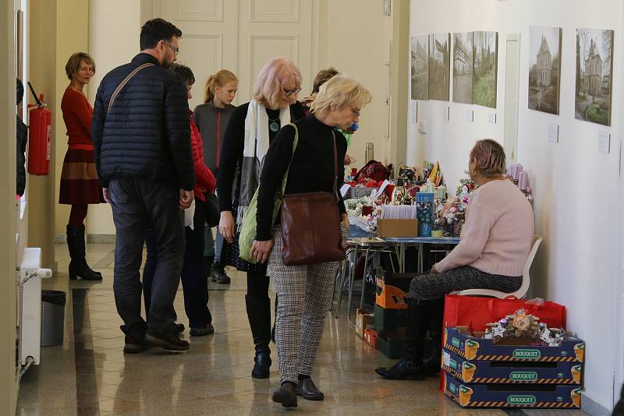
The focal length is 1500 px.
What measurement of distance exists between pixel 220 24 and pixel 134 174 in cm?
916

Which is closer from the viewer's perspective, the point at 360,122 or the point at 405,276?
the point at 405,276

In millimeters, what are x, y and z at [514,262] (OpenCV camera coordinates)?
(1048, 281, 7779)

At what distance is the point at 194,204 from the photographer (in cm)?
902

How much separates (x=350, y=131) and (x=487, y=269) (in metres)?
2.74

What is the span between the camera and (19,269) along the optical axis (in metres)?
6.97

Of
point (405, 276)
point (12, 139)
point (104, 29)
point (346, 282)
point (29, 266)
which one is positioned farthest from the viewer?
point (104, 29)

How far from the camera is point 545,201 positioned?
824 centimetres

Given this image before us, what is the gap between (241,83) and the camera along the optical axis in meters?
17.2

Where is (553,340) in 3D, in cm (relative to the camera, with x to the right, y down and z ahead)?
(119, 65, 738)

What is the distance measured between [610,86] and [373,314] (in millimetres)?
3435

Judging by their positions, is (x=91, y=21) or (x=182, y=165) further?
(x=91, y=21)

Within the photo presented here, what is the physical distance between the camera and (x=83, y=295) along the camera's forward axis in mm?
11571

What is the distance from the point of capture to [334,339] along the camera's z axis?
9484 millimetres

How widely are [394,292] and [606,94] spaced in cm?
237

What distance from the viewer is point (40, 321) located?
24.8 ft

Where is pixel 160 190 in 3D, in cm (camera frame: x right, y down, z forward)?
(-84, -10, 836)

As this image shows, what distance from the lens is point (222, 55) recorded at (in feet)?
56.5

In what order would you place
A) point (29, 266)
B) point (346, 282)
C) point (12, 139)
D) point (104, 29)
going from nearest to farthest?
point (12, 139) < point (29, 266) < point (346, 282) < point (104, 29)

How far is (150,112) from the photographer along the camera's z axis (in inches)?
324

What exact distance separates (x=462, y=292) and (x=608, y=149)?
4.16 feet

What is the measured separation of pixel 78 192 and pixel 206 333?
132 inches
